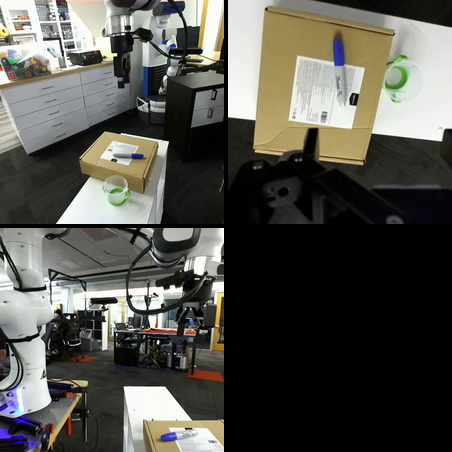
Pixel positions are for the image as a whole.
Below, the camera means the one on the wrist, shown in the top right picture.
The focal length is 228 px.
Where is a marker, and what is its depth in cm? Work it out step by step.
Location: (339, 73)
Opposite edges: (336, 33), (342, 106)
Size in the image = √((342 - 336)² + (106 - 33)²) = 73 px
True size ≈ 14.6 cm
Depth = focal length × true size / size in the image = 228 × 14.6 / 73 = 45.6 cm
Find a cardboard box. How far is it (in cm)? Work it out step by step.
Location: (277, 87)
Opposite edges: (259, 78), (380, 93)
Size in the image = √((380 - 259)² + (93 - 78)²) = 122 px
True size ≈ 25.0 cm
Depth = focal length × true size / size in the image = 228 × 25.0 / 122 = 46.7 cm
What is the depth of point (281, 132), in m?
0.493
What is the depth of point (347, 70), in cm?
46.8
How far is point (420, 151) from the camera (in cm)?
134.1
